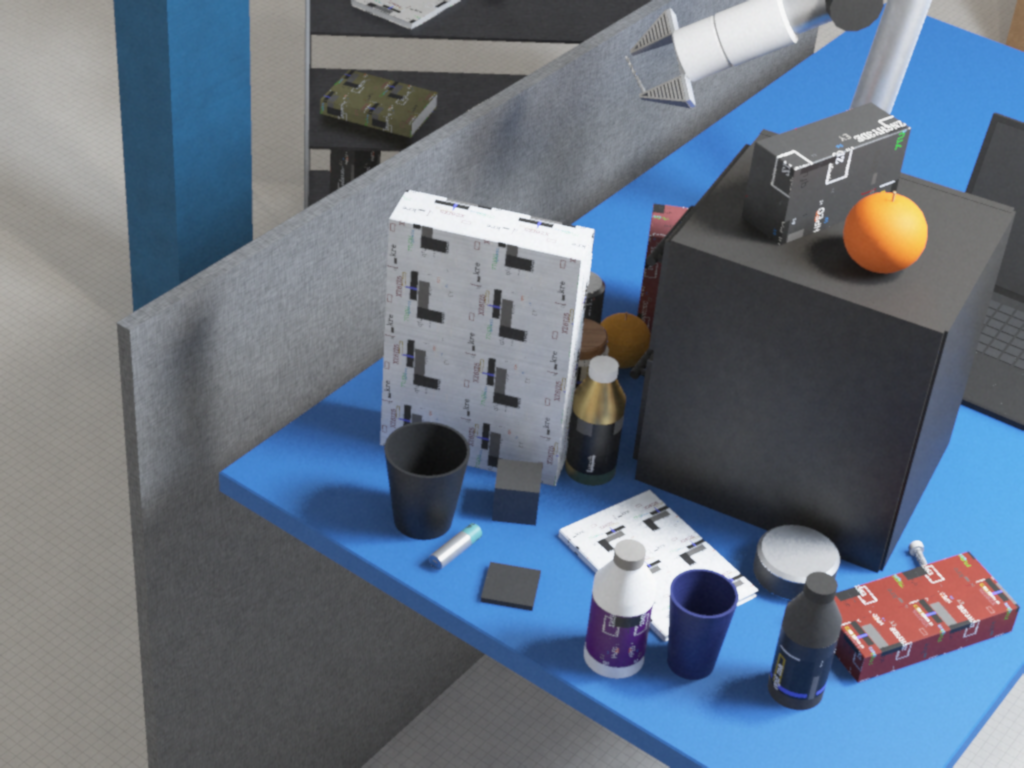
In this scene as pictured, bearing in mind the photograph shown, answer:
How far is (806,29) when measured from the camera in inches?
83.80

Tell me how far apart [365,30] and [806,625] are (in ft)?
7.197

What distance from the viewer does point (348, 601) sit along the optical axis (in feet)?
8.677

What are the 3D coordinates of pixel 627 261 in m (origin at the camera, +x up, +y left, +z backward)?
(0.155, -0.146, -2.385)

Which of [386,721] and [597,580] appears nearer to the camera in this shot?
[597,580]

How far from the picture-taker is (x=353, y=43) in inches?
184.77

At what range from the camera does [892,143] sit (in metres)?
1.889

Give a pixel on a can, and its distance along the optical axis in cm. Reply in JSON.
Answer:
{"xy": [792, 559], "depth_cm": 192.9}

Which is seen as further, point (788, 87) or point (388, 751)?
point (388, 751)

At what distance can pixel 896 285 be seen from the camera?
6.010ft

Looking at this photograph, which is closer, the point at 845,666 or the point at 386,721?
the point at 845,666

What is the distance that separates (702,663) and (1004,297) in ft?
2.596

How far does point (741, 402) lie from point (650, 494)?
16.3 cm

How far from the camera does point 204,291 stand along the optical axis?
2.055 m

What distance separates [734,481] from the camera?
1.995m

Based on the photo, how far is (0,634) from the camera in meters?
3.077

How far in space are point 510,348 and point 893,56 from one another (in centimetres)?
63.2

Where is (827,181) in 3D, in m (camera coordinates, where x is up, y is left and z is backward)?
(0.199, -0.310, -1.858)
